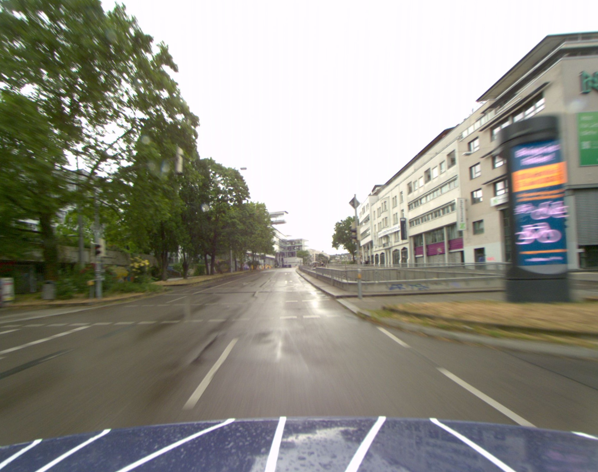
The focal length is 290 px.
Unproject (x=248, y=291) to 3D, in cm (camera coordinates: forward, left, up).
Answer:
(1909, 345, -374)

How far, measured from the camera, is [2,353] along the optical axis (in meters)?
5.80

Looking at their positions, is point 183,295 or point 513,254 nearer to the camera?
point 513,254

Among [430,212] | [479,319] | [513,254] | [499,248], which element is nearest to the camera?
[479,319]

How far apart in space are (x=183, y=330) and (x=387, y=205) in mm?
61069

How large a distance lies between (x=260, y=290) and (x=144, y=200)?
28.9ft

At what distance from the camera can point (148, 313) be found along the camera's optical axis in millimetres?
10818

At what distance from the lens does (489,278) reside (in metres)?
16.5

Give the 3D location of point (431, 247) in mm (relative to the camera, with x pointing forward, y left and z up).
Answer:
(48340, -21024, -2147)

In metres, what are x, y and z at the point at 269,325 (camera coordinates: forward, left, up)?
(7.99, 0.87, -2.53)

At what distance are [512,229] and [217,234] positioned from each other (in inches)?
1416

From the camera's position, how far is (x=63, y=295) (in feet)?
44.4

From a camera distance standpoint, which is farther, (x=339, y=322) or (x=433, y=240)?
(x=433, y=240)

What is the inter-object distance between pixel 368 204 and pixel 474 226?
1674 inches

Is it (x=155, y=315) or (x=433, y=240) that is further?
(x=433, y=240)

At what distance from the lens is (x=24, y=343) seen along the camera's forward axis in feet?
22.0

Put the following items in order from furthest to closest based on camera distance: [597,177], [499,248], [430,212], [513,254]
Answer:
[430,212]
[499,248]
[597,177]
[513,254]

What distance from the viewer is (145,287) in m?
17.3

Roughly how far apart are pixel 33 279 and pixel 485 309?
3096cm

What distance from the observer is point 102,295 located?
14.5 meters

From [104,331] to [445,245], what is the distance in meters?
45.3

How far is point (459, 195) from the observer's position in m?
39.7

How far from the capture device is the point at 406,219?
55.3 m
